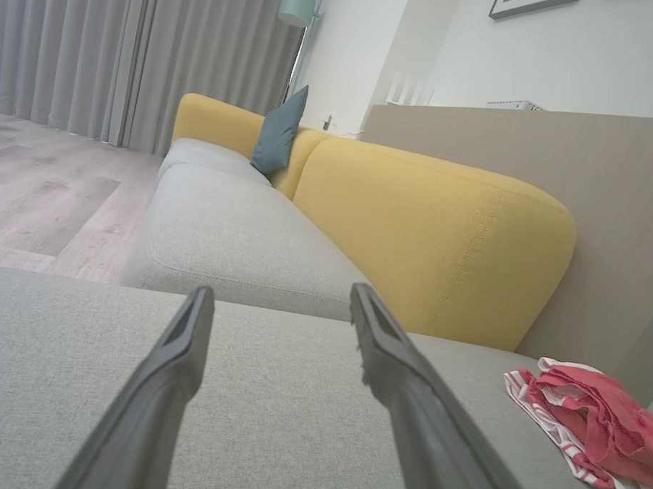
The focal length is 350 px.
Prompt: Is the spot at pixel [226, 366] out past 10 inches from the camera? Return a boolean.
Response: True

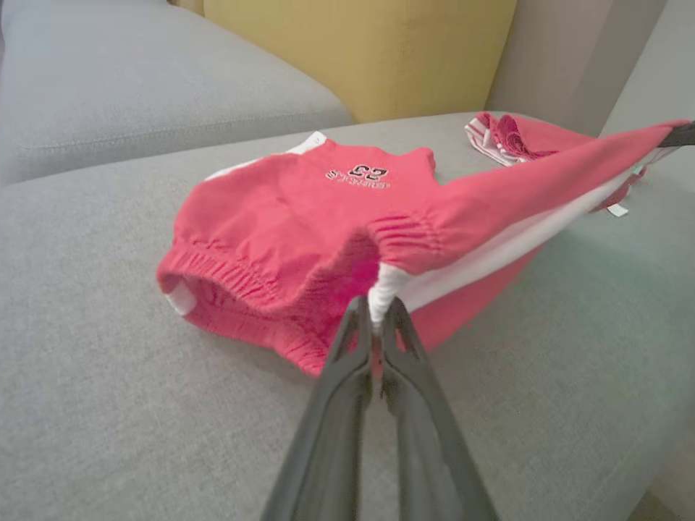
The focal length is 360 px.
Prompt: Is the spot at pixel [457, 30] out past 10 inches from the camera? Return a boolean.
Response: True

